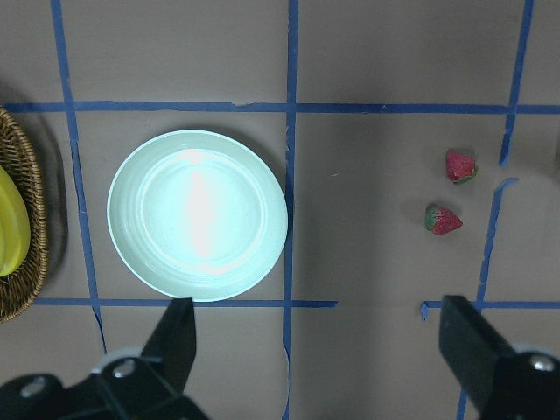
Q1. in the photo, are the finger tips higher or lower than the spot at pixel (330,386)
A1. higher

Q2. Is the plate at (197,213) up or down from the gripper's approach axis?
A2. down

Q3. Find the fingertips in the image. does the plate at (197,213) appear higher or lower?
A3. higher

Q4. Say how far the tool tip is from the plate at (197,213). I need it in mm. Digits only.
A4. 328

